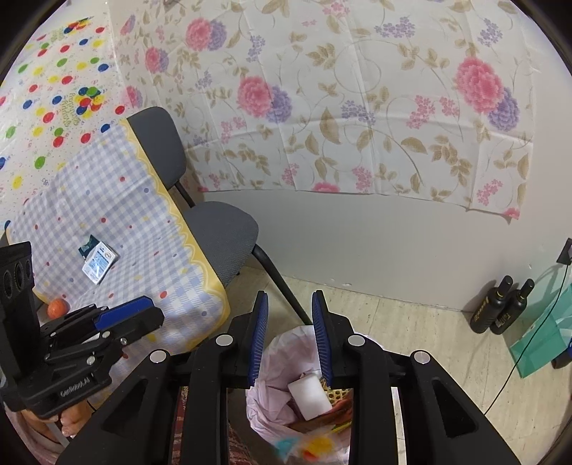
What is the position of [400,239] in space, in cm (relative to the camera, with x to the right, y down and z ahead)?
(30.2, -1.1, 54.1)

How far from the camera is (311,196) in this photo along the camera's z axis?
594 mm

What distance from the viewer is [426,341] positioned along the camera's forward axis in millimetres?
561

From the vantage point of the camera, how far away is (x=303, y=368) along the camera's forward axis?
49.2 cm

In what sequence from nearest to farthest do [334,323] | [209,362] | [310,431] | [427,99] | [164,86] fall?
[209,362] → [334,323] → [427,99] → [310,431] → [164,86]

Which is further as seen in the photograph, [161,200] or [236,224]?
[161,200]

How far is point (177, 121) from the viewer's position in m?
0.614

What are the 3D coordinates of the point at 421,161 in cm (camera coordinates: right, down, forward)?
(28.0, -17.4, 38.0)

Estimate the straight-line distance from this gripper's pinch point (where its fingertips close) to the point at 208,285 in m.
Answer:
0.244

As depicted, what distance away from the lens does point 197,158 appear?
700mm

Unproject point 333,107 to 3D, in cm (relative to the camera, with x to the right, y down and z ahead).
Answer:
(9.5, -28.9, 39.5)

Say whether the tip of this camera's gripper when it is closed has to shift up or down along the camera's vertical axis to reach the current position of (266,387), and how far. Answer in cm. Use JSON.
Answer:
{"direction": "down", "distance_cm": 25.8}

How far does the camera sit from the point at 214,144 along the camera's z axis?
2.030 ft

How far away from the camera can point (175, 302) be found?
1.028 feet

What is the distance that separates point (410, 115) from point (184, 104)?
65.0 centimetres

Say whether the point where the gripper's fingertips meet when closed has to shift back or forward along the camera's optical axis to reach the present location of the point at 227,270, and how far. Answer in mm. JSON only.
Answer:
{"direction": "forward", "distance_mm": 223}

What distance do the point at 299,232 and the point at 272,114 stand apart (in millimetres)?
377

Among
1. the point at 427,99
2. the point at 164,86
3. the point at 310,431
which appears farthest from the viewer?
the point at 164,86

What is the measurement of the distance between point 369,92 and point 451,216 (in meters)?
0.336

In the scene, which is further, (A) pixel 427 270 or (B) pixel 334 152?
(A) pixel 427 270

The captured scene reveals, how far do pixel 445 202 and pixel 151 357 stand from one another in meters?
0.552

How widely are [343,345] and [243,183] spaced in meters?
0.664

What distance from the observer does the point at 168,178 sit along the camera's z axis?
0.558 metres

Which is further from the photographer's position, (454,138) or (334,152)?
(334,152)

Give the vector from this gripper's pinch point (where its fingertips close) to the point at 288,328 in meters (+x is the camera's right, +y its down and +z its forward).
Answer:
(0.000, 0.265, 0.615)

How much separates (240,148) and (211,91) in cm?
20.0

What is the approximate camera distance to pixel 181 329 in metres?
0.306
